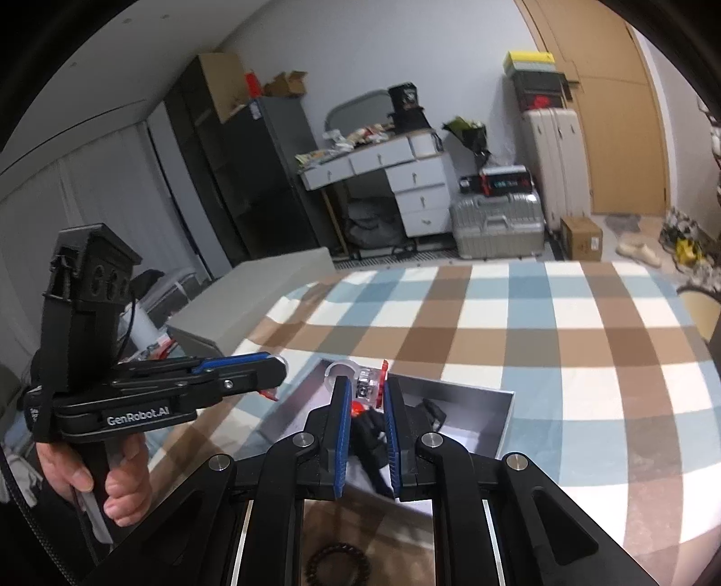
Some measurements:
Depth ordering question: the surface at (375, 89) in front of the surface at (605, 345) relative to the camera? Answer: Nope.
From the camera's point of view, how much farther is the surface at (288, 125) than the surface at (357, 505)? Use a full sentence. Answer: The front-to-back separation from the surface at (357, 505) back to the surface at (288, 125) is 1.5 metres.
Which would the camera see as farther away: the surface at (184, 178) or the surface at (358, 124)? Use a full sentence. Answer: Between the surface at (184, 178) and the surface at (358, 124), the one lying at greater depth is the surface at (184, 178).
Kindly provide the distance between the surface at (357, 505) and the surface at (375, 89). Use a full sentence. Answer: The straight-line distance between the surface at (357, 505) and the surface at (375, 89) is 2.2 metres.
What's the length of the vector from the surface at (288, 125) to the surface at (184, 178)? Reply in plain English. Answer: Straight-line distance, the surface at (288, 125) to the surface at (184, 178): 1.4 metres.
